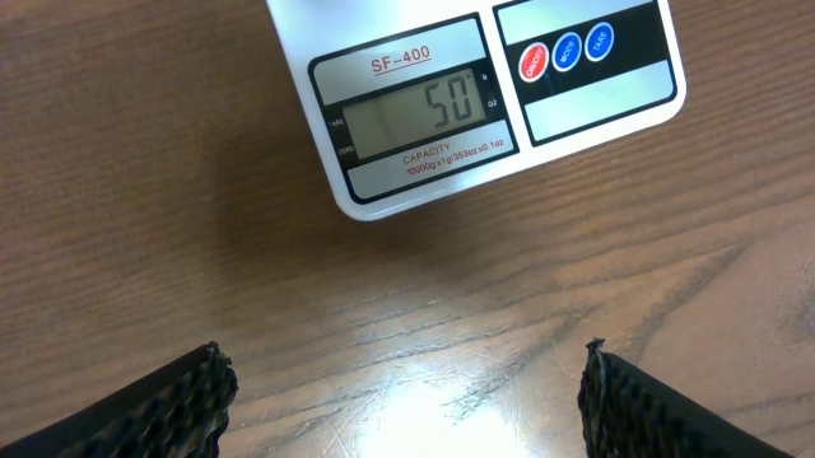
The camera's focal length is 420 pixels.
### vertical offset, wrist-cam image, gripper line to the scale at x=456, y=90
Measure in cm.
5.1 cm up

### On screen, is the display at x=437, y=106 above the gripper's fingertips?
yes

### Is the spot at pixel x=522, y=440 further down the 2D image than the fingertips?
yes

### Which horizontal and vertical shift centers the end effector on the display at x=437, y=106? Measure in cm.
1.1 cm to the right, 4.6 cm up

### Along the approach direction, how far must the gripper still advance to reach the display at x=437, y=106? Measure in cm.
8.8 cm

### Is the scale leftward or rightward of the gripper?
right

